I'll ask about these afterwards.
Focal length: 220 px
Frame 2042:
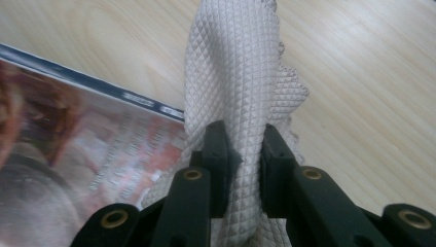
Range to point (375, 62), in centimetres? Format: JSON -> {"estimate_cm": 17.3}
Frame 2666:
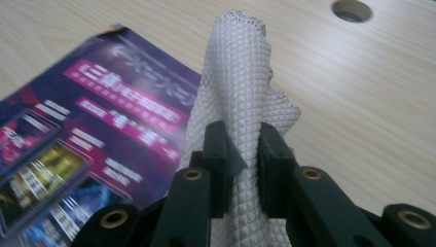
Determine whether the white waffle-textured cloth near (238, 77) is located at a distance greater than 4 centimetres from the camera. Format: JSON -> {"estimate": true}
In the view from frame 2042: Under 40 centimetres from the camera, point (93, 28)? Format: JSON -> {"estimate": true}
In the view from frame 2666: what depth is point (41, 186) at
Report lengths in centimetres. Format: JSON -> {"estimate_cm": 16.8}
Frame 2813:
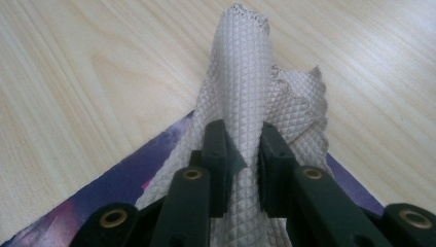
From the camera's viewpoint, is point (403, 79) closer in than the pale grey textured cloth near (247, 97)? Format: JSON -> {"estimate": false}
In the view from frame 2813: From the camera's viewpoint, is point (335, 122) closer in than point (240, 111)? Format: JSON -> {"estimate": false}
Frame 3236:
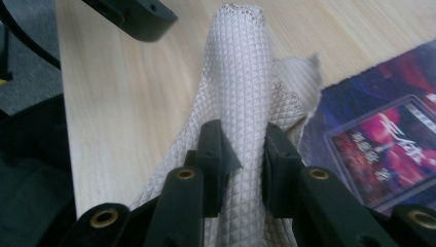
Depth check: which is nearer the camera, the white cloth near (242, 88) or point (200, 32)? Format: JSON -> {"estimate": "white cloth near (242, 88)"}
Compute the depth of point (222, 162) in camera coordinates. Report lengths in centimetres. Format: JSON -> {"estimate_cm": 7.7}
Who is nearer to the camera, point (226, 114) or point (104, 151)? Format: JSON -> {"estimate": "point (226, 114)"}
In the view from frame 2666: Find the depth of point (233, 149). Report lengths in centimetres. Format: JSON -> {"estimate_cm": 8.7}
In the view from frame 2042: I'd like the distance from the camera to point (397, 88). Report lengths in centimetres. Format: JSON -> {"estimate_cm": 16.7}
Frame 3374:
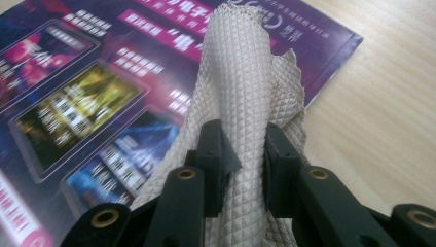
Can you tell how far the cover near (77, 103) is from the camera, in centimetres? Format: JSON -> {"estimate_cm": 12.4}
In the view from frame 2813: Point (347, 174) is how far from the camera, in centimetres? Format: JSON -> {"estimate_cm": 11.2}
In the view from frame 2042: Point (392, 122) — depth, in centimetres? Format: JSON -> {"estimate_cm": 15.8}
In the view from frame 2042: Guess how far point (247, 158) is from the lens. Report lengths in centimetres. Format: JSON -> {"estimate_cm": 8.2}
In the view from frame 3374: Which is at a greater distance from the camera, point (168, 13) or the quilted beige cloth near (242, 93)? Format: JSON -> {"estimate": "point (168, 13)"}
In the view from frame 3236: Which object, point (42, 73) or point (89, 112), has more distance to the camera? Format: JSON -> {"estimate": "point (42, 73)"}
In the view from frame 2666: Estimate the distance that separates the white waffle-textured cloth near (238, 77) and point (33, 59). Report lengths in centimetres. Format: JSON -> {"estimate_cm": 26.1}
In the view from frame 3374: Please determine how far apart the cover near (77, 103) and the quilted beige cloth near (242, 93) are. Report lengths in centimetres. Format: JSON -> {"estimate_cm": 9.6}
